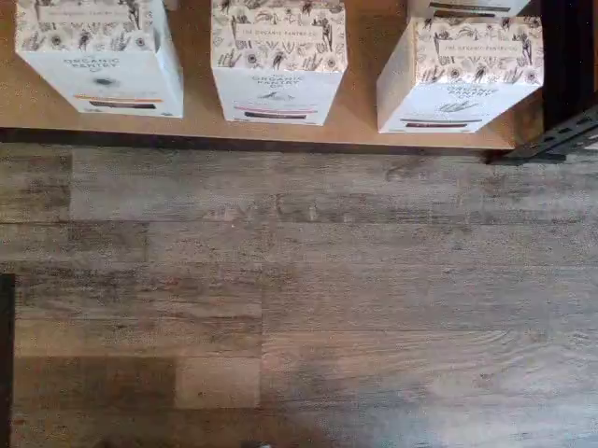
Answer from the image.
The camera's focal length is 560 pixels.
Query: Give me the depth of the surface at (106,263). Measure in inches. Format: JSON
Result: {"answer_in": 28.4}
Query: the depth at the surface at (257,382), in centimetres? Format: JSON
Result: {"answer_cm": 72.0}
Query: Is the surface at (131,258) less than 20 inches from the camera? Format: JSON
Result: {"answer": false}
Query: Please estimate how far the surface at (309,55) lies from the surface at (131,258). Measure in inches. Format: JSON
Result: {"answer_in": 14.5}
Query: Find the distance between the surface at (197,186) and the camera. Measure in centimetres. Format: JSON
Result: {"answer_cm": 74.0}
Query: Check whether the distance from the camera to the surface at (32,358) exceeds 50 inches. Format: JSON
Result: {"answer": false}
